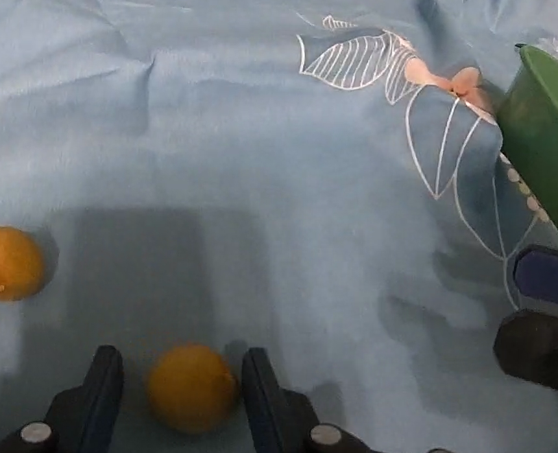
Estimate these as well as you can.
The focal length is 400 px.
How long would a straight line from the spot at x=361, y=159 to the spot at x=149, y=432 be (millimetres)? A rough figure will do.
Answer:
165 millimetres.
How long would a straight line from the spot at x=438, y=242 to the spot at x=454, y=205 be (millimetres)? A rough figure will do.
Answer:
33 millimetres.
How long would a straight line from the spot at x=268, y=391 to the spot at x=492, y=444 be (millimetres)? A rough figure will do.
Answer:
119 millimetres.
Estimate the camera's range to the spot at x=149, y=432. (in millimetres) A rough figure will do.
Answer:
104 millimetres.
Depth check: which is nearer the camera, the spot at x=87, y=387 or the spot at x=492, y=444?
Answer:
The spot at x=87, y=387.
